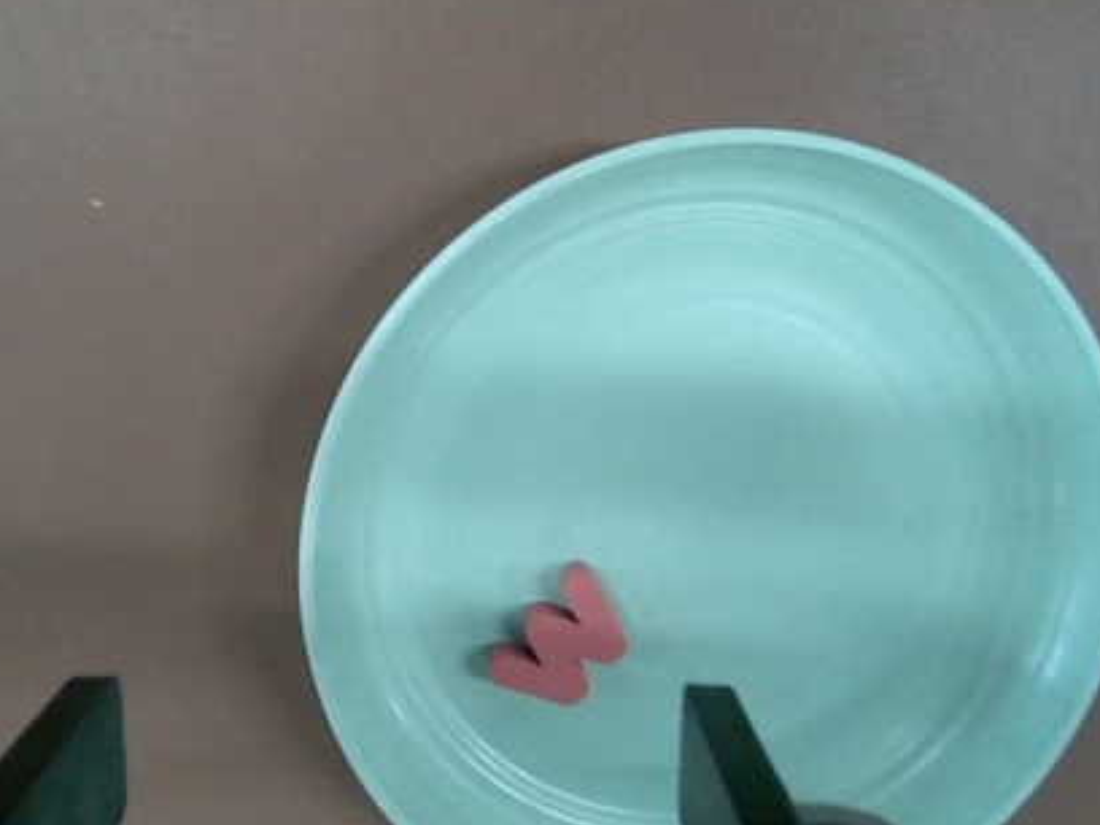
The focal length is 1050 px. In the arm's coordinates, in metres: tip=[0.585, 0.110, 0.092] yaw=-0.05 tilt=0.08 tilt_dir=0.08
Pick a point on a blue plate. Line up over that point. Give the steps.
Blue plate: pixel (756, 373)
Spot straight below the gripper: (401, 547)
Gap right in the image ~ 0.088 m
Gap up in the image ~ 0.039 m
Image right, in the arm's axes = (cos(yaw), sin(yaw)) = (cos(-0.05), sin(-0.05)) = (0.999, -0.050)
Image up, in the arm's axes = (-sin(yaw), cos(yaw)) = (0.050, 0.999)
Move = gap right * image right + gap up * image up = 0.088 * (0.999, -0.050) + 0.039 * (0.050, 0.999) = (0.090, 0.035) m
Goal = tip + move = (0.585, 0.110) + (0.090, 0.035) = (0.675, 0.145) m
Length of the move = sqrt(0.090**2 + 0.035**2) = 0.097 m
Already lined up (within 0.02 m)? 0.097 >= 0.02, so no
